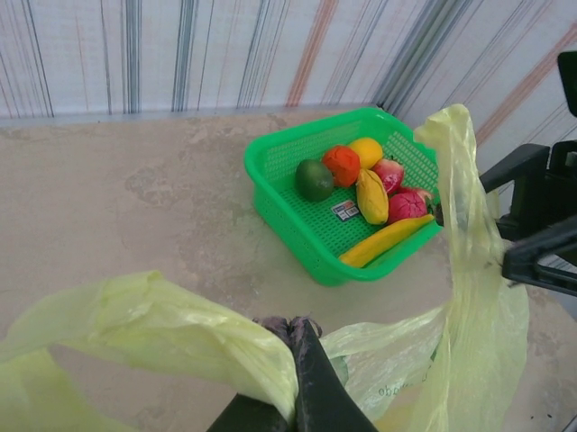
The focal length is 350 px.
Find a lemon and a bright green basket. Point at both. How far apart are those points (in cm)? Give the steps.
Lemon: pixel (370, 150), depth ~ 66.3 cm
Bright green basket: pixel (309, 238), depth ~ 43.0 cm
Gap across the image ~ 19.9 cm
Depth gap = 66.3 - 43.0 = 23.3 cm
Straight-line distance = sqrt(gap across the image**2 + depth gap**2) = sqrt(19.9**2 + 23.3**2) = 30.6 cm
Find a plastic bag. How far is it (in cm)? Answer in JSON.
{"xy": [447, 364], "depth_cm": 21.9}
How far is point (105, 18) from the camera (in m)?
0.504
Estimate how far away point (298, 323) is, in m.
0.087
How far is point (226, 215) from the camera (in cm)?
53.5
